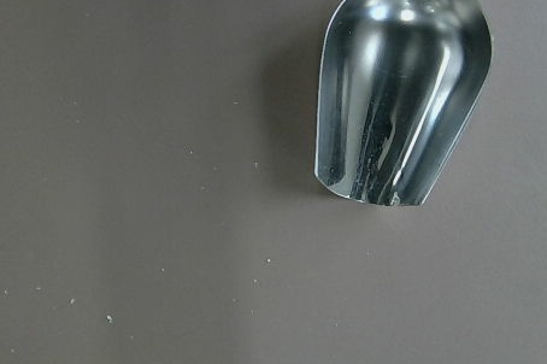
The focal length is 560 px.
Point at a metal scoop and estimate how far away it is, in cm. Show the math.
Position in the image: (407, 48)
Opposite edges: (339, 7), (484, 19)
Size in the image = √((484 - 339)² + (19 - 7)²) = 145 px
True size ≈ 8.3 cm
Distance from the camera = focal length · true size / size in the image = 560 · 8.3 / 145 = 32.1 cm
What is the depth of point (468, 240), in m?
0.365
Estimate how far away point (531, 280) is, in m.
0.365
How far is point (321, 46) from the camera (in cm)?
36.4
